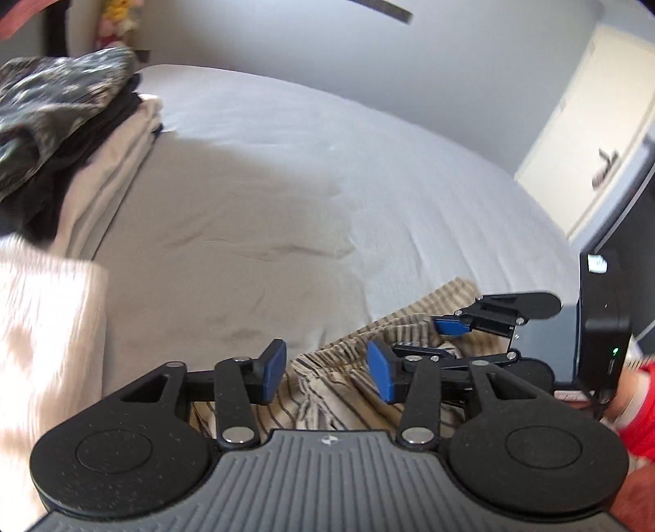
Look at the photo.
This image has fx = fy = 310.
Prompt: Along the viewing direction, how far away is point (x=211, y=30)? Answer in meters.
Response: 1.199 m, roughly.

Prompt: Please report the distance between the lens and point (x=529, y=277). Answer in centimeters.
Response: Close to 52.8 cm.

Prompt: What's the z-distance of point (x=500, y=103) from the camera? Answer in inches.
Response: Point (x=500, y=103) sits about 68.4 in away.

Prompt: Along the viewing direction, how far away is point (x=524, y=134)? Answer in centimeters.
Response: Estimated at 192.6 cm.

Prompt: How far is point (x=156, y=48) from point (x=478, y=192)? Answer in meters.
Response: Looks like 1.857 m.

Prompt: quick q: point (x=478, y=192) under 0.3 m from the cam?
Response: No.

